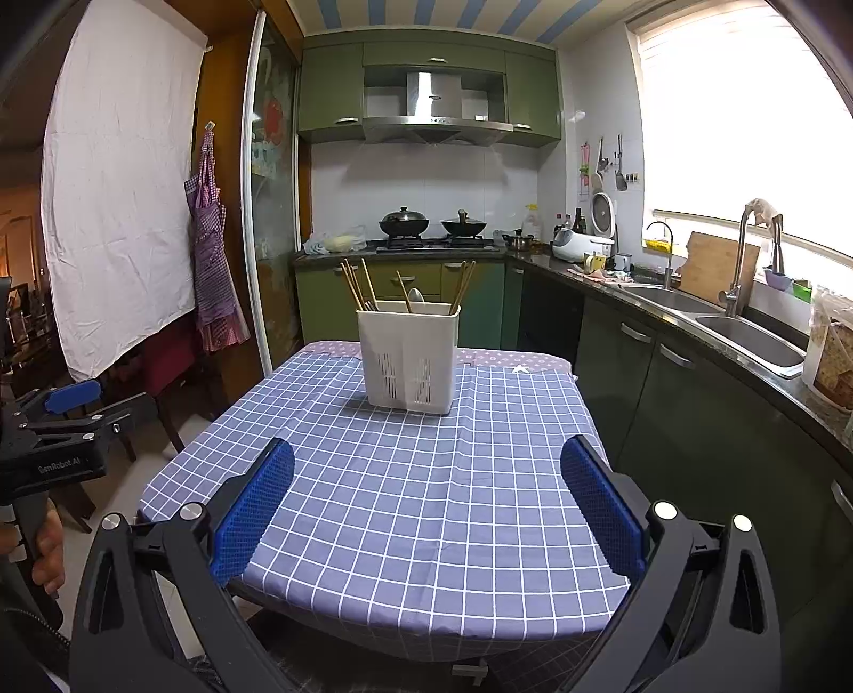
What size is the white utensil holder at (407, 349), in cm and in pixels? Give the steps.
True size ≈ 13.8 cm
Edge pixels: (361, 352), (455, 359)
Apparent size = √((455 - 361)² + (359 - 352)²) = 94 px
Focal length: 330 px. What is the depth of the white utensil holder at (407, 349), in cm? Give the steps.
Depth = focal length × true size / apparent size = 330 × 13.8 / 94 = 48.4 cm
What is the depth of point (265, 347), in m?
1.382
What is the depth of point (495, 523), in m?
0.303
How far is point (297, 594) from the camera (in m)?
0.218
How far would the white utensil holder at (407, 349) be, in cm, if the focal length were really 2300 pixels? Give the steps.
Depth = focal length × true size / apparent size = 2300 × 13.8 / 94 = 337.7 cm
